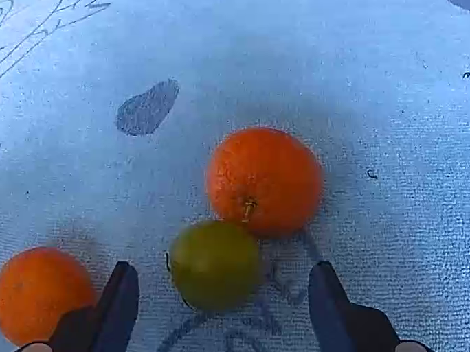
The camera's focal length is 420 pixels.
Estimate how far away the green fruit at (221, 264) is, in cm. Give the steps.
Real span ≈ 2.8 cm
Edges: (169, 270), (259, 260)
Apparent span = √((259 − 169)² + (270 − 260)²) = 91 px
Distance = focal length × real span ÷ apparent span = 420 × 2.8 ÷ 91 = 12.9 cm
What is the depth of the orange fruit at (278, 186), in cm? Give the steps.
Real span ≈ 3.9 cm
Edges: (212, 156), (318, 205)
Apparent span = √((318 − 212)² + (205 − 156)²) = 117 px
Distance = focal length × real span ÷ apparent span = 420 × 3.9 ÷ 117 = 14.0 cm
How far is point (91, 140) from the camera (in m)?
0.204
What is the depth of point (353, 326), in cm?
8.0
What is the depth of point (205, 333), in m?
0.134
